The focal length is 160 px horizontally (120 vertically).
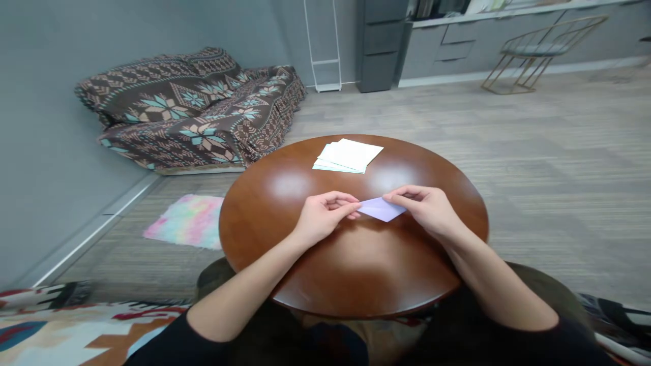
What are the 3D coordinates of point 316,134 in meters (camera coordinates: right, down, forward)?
(-0.168, -0.723, 1.741)

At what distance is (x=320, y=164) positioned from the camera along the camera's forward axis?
46.2cm

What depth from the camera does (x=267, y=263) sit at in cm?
21.7

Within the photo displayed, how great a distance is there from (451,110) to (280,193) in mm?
2626

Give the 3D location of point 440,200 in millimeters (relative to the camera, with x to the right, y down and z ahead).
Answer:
(159, 33, 236)

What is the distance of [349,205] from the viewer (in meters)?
0.268

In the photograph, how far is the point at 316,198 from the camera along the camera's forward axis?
0.867 feet

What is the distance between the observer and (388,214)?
0.887 feet

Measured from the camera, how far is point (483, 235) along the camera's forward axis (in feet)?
0.951

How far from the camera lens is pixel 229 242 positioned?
31.9 cm

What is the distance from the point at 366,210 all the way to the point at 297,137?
171.8 cm

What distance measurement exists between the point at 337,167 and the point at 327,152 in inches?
3.58

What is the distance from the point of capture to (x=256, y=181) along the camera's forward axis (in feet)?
1.505

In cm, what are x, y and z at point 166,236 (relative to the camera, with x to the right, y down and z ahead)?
(-106.6, 45.4, 103.1)

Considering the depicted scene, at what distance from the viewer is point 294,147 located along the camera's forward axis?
540 millimetres
